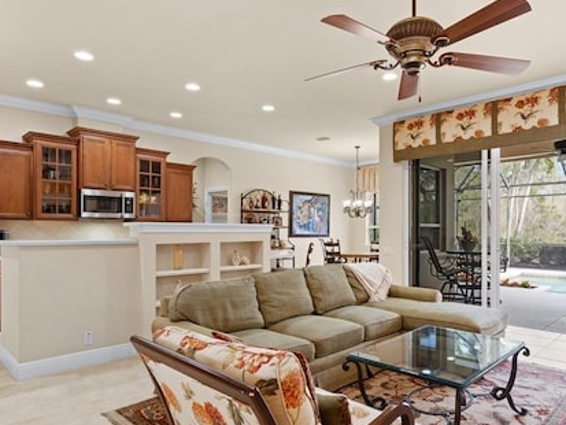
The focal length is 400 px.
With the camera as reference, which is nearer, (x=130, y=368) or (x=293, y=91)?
(x=130, y=368)

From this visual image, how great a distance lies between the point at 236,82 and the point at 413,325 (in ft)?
10.6

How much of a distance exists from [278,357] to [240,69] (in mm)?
3713

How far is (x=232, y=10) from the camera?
3173mm

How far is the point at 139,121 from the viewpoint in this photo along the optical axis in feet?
21.2

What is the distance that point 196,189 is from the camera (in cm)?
873

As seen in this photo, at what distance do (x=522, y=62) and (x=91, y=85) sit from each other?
14.6ft

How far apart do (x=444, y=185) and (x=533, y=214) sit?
6.94 meters

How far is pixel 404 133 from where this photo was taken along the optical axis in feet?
18.7

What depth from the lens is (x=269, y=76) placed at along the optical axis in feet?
14.7

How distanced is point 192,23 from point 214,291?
7.09 feet

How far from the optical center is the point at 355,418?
1.65m

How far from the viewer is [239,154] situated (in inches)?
306

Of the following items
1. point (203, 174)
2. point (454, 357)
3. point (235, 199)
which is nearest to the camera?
point (454, 357)

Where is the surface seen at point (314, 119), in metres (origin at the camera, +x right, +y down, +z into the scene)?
(0.50, -1.40, 6.21)

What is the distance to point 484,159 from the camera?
4970mm

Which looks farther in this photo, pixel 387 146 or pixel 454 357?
pixel 387 146

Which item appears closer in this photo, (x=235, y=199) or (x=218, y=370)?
(x=218, y=370)

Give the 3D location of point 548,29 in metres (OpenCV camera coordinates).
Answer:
(2.19, -1.49, 3.23)

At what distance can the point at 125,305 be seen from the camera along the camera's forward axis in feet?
13.4

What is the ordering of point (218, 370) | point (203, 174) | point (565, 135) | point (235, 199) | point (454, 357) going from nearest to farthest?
point (218, 370)
point (454, 357)
point (565, 135)
point (235, 199)
point (203, 174)

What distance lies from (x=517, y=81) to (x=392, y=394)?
3.63 metres

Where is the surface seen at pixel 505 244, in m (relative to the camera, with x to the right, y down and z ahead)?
(6.21, 0.91, 10.77)
